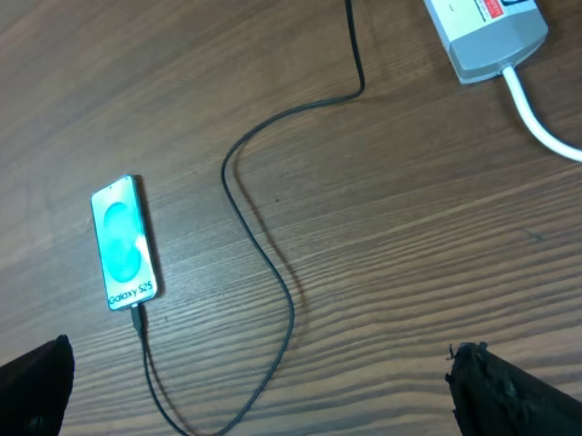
Which side of the phone is the charger on, left or right? Answer: right
A point further along the ray from the charger past the phone lies on which side of the phone, right or left? Answer: left
A robot must accept the correct claim about distance to the camera. Which does it accept: the charger is nearer or the phone is nearer? Answer: the charger is nearer
If the camera fired its flash, would the phone catch less of that light than the charger? Answer: yes
